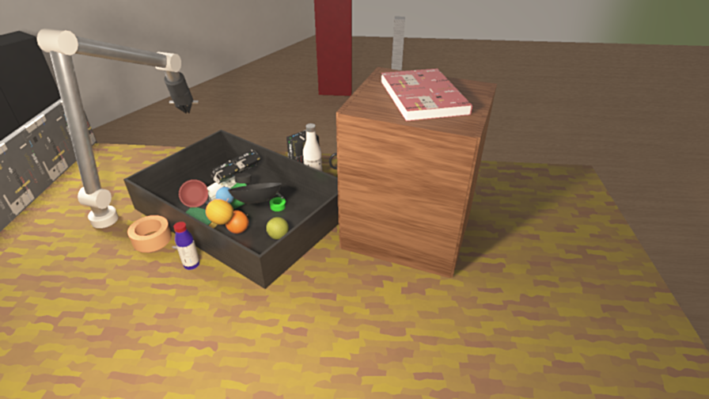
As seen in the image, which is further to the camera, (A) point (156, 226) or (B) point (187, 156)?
(B) point (187, 156)

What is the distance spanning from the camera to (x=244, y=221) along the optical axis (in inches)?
52.81

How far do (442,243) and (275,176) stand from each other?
695mm

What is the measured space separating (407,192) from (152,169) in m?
0.879

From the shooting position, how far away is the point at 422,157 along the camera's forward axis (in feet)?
3.411

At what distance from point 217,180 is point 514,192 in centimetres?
101.1

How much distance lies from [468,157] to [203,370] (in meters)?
0.770

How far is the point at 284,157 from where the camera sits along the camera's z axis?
1508 millimetres

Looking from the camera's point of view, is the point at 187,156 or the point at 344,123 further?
the point at 187,156

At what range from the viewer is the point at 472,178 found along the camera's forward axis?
1029mm

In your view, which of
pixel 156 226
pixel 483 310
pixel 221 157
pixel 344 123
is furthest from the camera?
pixel 221 157

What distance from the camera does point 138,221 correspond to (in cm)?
134.9

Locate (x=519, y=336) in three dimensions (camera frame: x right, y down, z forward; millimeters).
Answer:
(403, 335, 1082)

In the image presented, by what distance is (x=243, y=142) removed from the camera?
1603mm

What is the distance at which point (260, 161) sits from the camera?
5.255 feet

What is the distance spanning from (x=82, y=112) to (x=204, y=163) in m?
0.464

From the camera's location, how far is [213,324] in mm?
1107

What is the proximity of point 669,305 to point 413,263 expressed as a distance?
0.670m

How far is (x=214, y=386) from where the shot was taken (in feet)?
3.208

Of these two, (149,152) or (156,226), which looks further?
(149,152)

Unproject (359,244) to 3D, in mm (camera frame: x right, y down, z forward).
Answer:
(15, 130, 1284)

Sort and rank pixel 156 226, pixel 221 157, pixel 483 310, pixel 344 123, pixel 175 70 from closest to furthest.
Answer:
pixel 344 123
pixel 483 310
pixel 156 226
pixel 175 70
pixel 221 157

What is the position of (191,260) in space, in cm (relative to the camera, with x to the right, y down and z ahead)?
(-45.6, 17.1, 123.7)
